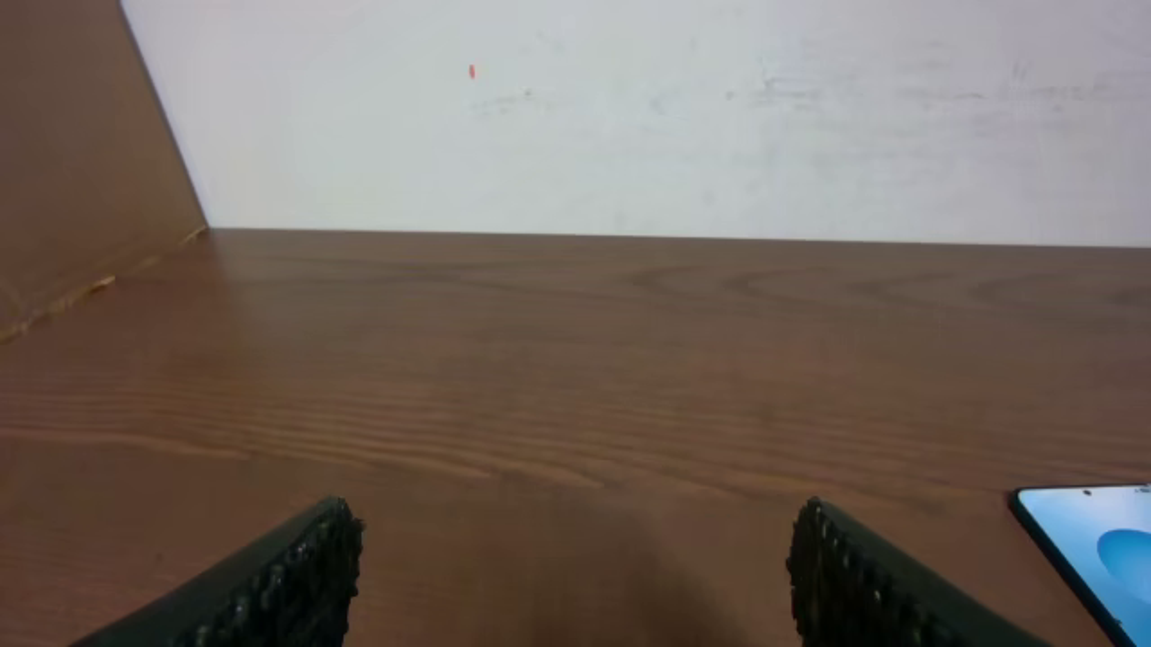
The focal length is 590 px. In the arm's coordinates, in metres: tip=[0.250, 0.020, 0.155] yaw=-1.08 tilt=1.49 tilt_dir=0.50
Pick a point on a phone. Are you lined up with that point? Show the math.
Phone: at (1085, 522)
Going straight down, the gripper lands: below the image
Gap right in the image ≈ 0.241 m
Gap up in the image ≈ 0.128 m
Image right, in the arm's axes = (cos(yaw), sin(yaw)) = (cos(-1.08), sin(-1.08)) = (0.471, -0.882)
Image up, in the arm's axes = (-sin(yaw), cos(yaw)) = (0.882, 0.471)
Move = gap right * image right + gap up * image up = 0.241 * (0.471, -0.882) + 0.128 * (0.882, 0.471) = (0.226, -0.152) m
Goal = tip + move = (0.250, 0.020) + (0.226, -0.152) = (0.476, -0.132) m
Distance to move = sqrt(0.226^2 + (-0.152)^2) = 0.272 m
Lined up (within 0.02 m)? 0.272 >= 0.02, so no
